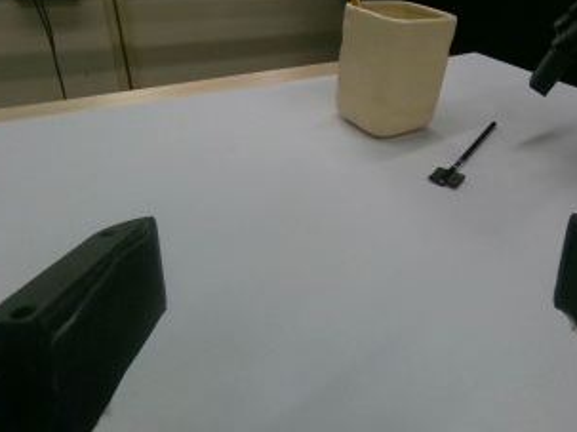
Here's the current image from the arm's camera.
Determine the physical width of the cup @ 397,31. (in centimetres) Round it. 10 centimetres
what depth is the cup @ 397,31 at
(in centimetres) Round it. 34 centimetres
